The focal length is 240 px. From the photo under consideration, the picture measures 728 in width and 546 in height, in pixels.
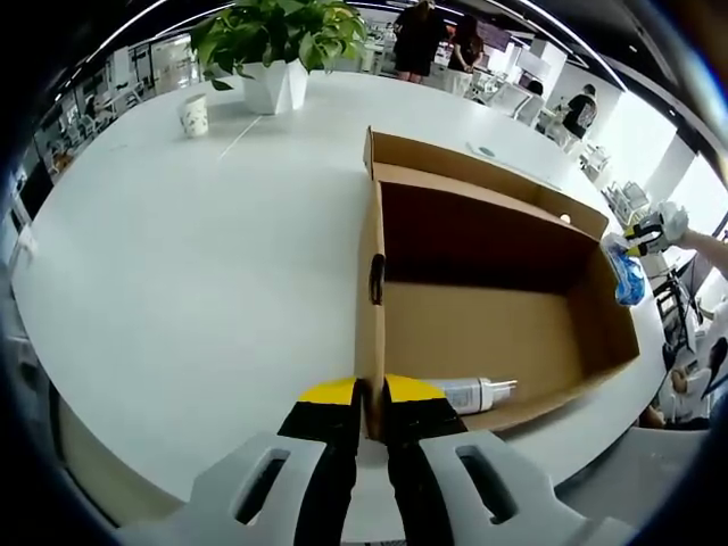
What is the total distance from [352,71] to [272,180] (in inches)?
122.30

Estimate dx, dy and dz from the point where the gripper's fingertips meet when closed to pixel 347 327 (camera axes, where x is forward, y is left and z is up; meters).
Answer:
(0.070, 0.018, 0.003)

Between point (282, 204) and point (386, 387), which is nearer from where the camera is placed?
point (386, 387)

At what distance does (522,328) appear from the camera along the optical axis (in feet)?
0.702

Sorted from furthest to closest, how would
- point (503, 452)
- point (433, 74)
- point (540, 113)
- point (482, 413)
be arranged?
point (540, 113) > point (433, 74) > point (482, 413) > point (503, 452)

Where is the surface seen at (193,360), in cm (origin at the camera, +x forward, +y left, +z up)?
(15.2, 15.1, -7.7)

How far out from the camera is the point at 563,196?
0.255 m

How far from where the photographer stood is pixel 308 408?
0.078 m

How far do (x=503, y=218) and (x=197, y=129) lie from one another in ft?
1.754

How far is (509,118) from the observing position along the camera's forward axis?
0.772m

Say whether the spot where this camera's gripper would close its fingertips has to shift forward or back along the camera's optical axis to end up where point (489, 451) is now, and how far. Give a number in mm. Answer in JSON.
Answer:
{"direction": "back", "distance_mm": 76}

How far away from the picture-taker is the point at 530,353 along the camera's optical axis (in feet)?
0.653

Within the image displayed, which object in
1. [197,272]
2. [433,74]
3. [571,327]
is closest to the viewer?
[197,272]

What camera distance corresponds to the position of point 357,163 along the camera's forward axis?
12.87 inches

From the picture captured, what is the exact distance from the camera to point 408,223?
0.183 metres

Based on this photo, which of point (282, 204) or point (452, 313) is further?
point (282, 204)

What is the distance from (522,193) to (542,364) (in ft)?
0.839

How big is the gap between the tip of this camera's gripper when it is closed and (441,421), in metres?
0.061

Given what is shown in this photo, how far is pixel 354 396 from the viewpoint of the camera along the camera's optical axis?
0.299ft

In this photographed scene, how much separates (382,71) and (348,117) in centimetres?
277.3

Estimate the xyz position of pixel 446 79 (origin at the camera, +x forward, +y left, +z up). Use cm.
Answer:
(198.4, -83.4, 214.8)

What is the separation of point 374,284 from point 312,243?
0.433 ft

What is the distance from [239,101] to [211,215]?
18.54 inches

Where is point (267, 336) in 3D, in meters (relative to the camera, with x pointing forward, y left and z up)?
(0.179, 0.086, -0.054)

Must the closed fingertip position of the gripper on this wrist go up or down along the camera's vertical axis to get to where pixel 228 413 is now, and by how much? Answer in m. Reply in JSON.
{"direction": "down", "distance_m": 0.061}

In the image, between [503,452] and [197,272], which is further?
[197,272]

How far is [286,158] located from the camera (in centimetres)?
31.2
